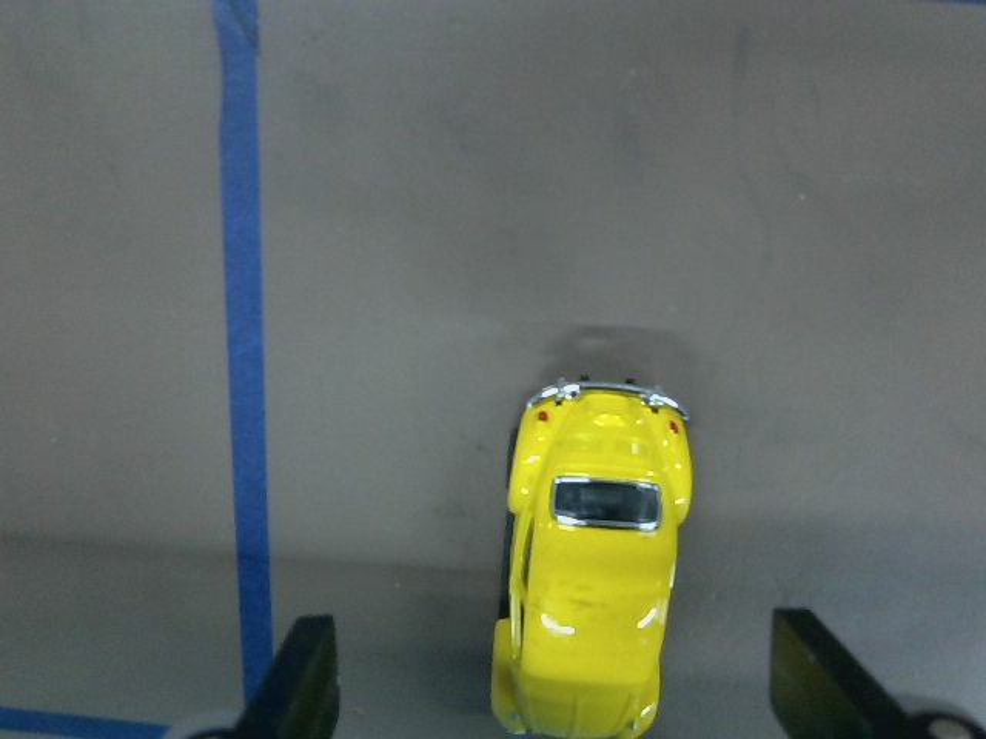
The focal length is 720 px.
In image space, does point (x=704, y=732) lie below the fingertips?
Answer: Yes.
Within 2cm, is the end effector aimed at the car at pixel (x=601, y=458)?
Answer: No.
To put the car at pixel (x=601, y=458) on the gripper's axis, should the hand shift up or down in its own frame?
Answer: You'd move up.
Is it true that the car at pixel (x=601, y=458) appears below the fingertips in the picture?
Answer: No.
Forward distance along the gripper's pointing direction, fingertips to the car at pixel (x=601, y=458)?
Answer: 1.2cm or so.
